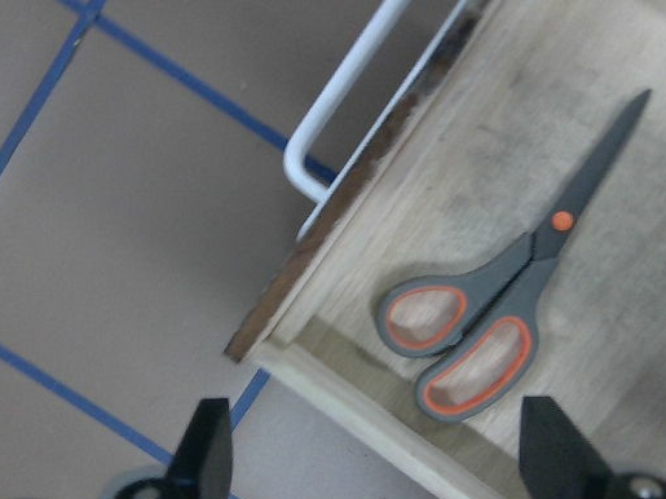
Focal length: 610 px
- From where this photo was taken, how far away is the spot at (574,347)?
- The camera is 308 millimetres from the spot at (574,347).
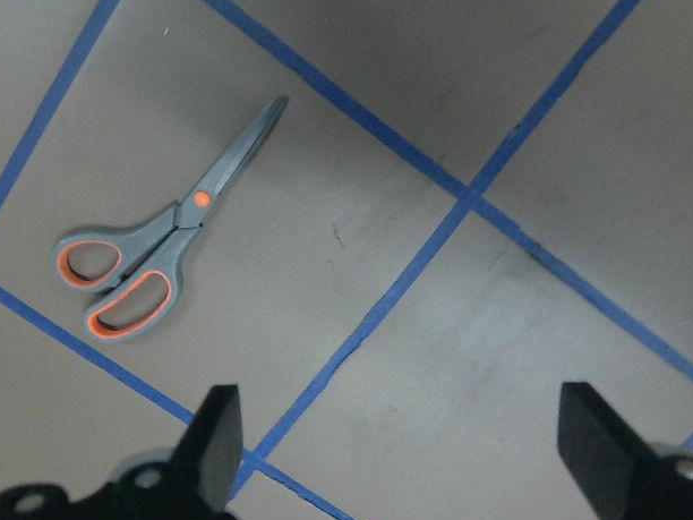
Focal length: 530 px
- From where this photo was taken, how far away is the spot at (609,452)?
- The camera is 109 millimetres from the spot at (609,452).
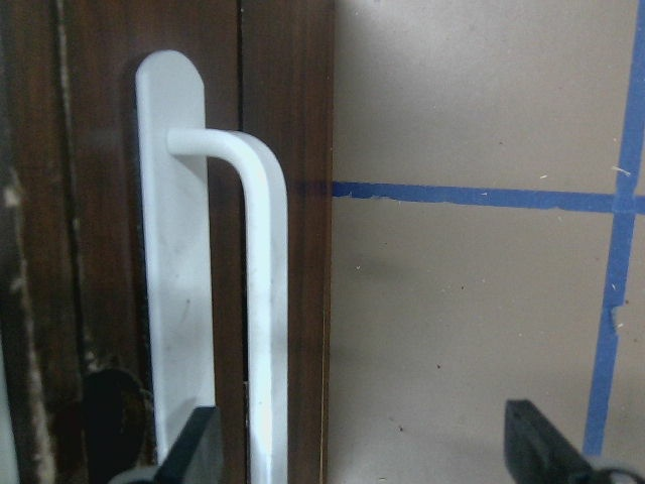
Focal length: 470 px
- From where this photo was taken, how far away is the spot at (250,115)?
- The camera is 182 millimetres from the spot at (250,115).
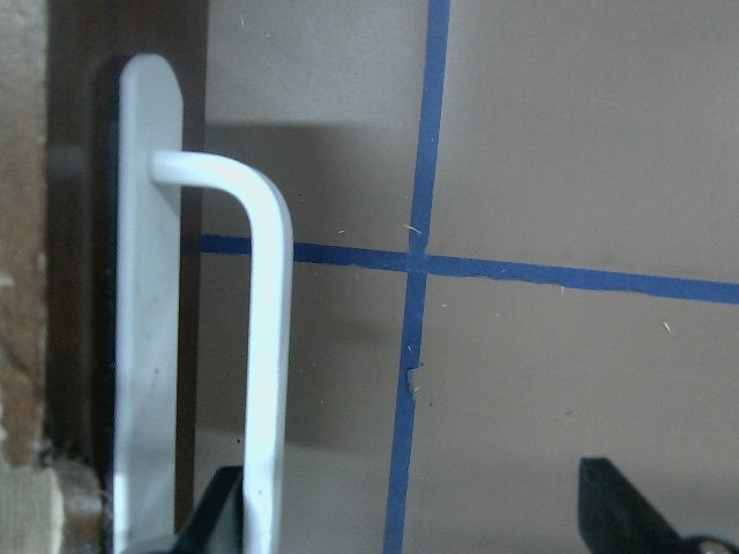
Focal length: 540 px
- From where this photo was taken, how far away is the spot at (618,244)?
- The camera is 257 millimetres from the spot at (618,244).
